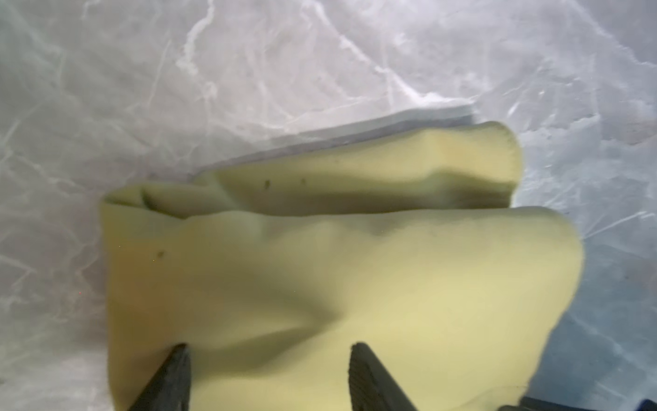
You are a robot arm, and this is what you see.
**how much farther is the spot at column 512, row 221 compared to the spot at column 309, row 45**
21 mm

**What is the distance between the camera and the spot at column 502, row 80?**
196 mm

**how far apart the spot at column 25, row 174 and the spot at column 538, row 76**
264 mm

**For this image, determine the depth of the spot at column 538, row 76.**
212 mm

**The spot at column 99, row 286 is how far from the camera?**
98 mm

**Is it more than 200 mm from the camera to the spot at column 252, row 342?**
no

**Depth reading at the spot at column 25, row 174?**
84 mm

